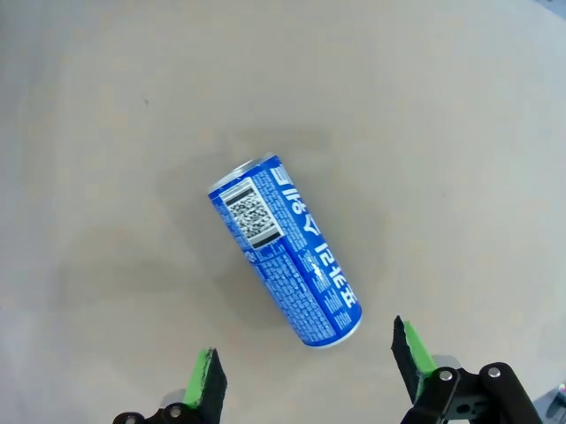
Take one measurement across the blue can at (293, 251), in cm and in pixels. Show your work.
Physical span ≈ 4.9 cm
Edge pixels: (257, 273), (322, 234)
Span in the image = sqrt((322 - 257)^2 + (273 - 234)^2) = 76 px
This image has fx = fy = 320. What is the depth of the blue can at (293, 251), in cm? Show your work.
Distance = focal length * physical span / span in the image = 320 * 4.9 / 76 = 20.6 cm
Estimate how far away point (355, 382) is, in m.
0.301
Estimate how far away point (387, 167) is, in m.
0.264
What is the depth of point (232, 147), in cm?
22.8
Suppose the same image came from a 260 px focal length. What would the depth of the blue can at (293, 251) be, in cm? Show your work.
Distance = focal length * physical span / span in the image = 260 * 4.9 / 76 = 16.8 cm
